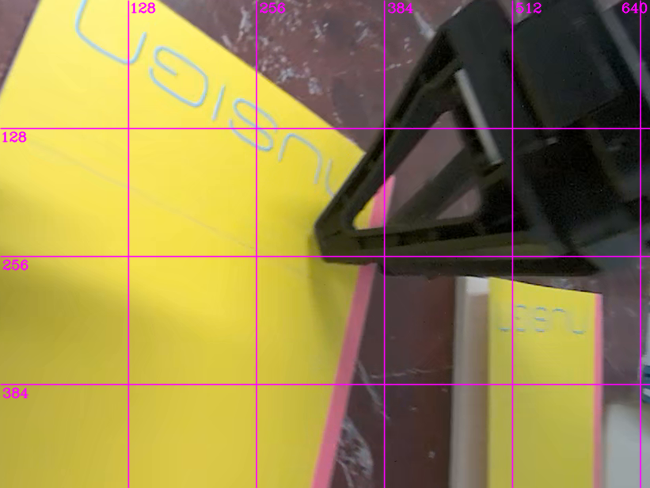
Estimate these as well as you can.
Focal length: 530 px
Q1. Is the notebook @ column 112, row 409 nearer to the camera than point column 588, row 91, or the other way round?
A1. point column 588, row 91

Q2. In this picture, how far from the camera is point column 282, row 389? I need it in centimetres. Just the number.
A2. 19.5

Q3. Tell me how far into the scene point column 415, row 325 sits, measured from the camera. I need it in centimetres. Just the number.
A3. 25.1

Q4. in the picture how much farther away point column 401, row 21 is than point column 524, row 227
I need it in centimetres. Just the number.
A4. 10.9

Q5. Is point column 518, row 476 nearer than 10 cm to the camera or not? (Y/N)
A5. N.

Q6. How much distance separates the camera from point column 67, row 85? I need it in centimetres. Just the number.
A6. 14.6

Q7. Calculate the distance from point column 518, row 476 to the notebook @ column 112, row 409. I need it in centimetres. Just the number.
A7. 21.4

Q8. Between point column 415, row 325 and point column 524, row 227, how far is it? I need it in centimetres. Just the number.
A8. 11.8

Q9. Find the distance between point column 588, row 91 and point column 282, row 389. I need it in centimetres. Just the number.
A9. 13.0

